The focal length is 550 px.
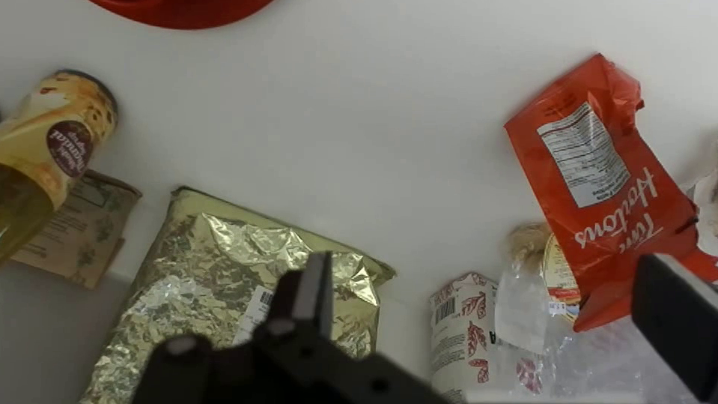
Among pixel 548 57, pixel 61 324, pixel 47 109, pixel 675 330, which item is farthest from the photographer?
pixel 61 324

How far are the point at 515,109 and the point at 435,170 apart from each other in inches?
4.08

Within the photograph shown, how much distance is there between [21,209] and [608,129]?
46.6 centimetres

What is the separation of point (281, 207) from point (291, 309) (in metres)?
0.508

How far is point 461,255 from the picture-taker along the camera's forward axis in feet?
2.114

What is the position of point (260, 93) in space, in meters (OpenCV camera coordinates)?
(-0.093, -0.103, 0.525)

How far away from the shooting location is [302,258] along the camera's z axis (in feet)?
2.082

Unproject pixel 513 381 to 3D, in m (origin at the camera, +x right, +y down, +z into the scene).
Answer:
(0.162, 0.187, 0.565)

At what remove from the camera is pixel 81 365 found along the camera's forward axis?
540mm

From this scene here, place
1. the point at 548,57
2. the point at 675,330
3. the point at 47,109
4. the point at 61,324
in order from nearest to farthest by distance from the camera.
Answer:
the point at 675,330 → the point at 548,57 → the point at 47,109 → the point at 61,324

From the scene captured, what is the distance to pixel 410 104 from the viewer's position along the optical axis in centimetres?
50.5

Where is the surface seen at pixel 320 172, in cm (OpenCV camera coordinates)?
(-4.1, -3.1, 58.3)

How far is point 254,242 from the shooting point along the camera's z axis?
62.4 centimetres

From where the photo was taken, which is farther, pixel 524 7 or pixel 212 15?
pixel 212 15

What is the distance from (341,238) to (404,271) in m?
0.093

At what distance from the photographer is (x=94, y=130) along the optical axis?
1.752 ft

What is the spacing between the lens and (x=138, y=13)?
1.545 ft

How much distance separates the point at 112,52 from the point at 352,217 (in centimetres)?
29.0

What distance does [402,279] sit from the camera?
0.693 metres

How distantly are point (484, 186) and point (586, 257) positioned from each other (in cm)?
19.6

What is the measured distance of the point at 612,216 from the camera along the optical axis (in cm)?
37.2

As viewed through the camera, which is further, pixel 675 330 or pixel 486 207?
pixel 486 207
